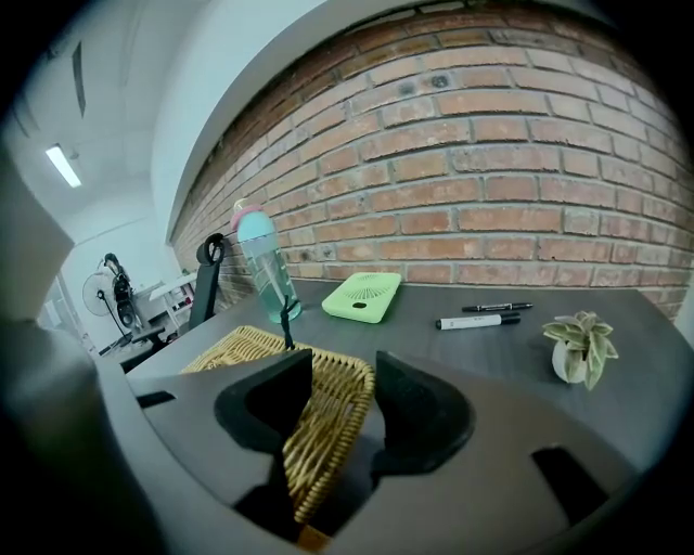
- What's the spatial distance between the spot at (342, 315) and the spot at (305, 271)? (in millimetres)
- Around 303 mm.
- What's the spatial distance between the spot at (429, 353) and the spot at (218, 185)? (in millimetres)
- Around 1077 mm.
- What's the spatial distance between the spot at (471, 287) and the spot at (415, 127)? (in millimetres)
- Around 363 mm.
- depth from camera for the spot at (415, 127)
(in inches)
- About 9.9 in.
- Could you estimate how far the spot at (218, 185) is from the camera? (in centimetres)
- 67.0 cm.
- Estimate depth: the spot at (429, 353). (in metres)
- I'd estimate 0.203 m.
